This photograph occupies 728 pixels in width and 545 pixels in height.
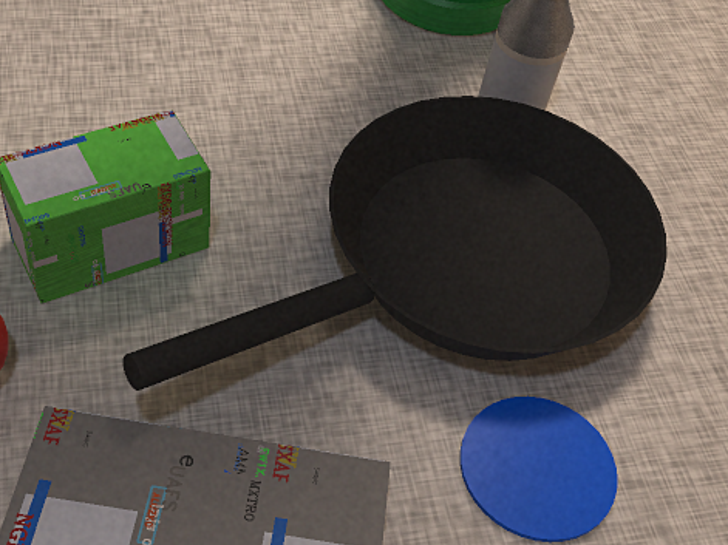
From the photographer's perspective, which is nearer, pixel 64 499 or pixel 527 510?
pixel 64 499

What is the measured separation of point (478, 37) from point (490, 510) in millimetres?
460

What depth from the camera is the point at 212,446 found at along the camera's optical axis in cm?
58.2

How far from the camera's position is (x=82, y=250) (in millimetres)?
651

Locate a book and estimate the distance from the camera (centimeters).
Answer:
(181, 542), 54.4 centimeters

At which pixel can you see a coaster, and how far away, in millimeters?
(538,468), 637 millimeters

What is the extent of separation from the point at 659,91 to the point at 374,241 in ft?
1.06

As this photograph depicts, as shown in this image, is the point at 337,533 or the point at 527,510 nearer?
the point at 337,533

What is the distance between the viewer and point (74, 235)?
25.05 inches

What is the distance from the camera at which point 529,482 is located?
0.63 m

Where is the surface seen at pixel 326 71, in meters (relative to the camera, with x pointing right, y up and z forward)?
(-0.031, 0.169, 0.853)

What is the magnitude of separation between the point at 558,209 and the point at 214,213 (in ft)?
0.86

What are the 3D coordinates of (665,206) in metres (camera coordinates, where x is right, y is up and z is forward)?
(0.237, 0.052, 0.804)

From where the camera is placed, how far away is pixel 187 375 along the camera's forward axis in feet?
2.13

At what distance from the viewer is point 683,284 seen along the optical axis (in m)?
0.76

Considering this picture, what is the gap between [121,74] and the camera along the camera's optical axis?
32.24 inches

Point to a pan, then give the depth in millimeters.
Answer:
(467, 240), 749 millimeters

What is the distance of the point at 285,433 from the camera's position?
63.3cm

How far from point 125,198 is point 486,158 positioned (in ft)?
0.99
